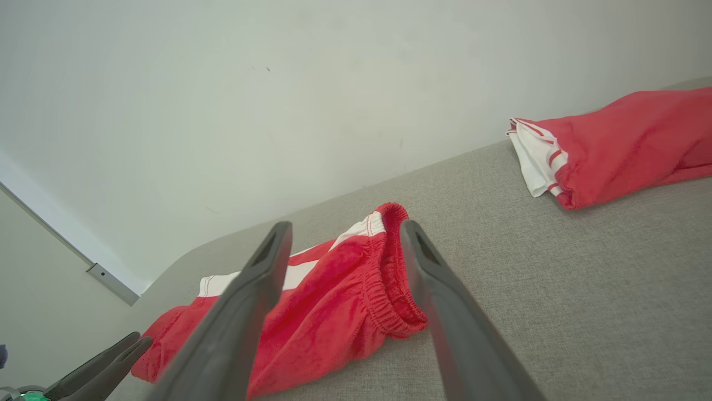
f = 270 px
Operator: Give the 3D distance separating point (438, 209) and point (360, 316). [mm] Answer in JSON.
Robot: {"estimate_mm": 163}
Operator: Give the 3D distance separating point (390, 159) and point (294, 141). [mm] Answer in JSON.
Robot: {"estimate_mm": 207}
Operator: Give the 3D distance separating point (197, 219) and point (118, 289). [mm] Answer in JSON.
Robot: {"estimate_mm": 544}
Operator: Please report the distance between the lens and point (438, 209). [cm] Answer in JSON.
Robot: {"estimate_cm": 29.7}
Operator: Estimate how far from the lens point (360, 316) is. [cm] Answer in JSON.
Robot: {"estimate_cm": 17.6}
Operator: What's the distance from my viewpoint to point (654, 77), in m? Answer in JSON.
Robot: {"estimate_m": 0.402}
